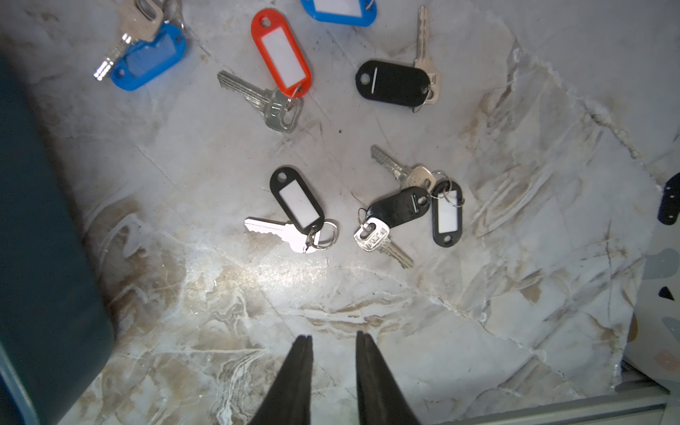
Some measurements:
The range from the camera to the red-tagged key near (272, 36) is 14.2 cm.
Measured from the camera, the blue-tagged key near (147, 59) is 13.7 cm away.
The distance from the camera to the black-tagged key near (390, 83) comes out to 15.2 cm.
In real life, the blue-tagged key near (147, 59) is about 4.8 cm long.
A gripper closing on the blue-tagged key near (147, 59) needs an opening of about 2.1 cm.
